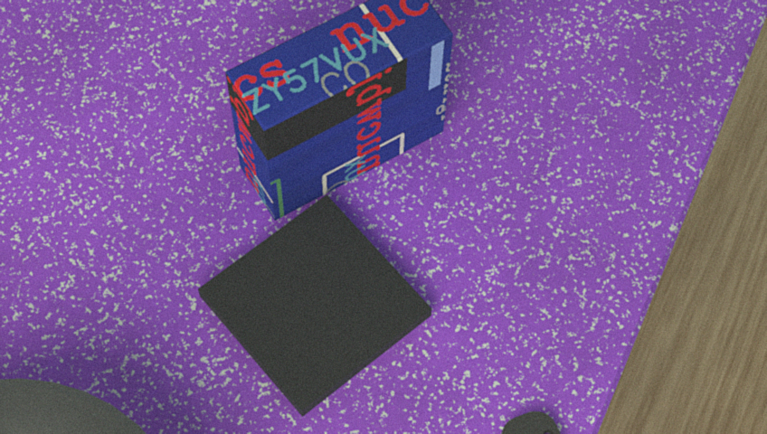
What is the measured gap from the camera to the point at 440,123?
0.61m

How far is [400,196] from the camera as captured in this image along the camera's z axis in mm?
604

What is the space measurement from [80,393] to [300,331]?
0.09m

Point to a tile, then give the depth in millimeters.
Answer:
(315, 304), 575 millimeters

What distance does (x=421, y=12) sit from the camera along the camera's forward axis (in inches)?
21.79

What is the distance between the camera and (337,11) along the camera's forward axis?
25.33 inches

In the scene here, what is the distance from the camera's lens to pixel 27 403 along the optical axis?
0.53m

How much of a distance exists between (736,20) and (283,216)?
0.708ft

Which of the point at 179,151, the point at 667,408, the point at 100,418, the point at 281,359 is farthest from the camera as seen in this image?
the point at 667,408

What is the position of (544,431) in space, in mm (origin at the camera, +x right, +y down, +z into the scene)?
(61, 81, 559)

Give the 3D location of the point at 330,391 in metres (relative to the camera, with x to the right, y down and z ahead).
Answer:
(-0.020, 0.066, 0.564)

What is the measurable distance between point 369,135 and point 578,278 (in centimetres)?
10.1

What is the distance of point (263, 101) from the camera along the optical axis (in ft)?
1.76

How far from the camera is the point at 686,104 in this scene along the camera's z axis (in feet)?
2.05

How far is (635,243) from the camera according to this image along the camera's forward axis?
596 mm

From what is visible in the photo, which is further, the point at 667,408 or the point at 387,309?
the point at 667,408

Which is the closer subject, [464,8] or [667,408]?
[464,8]

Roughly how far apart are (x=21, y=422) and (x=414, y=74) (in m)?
0.19
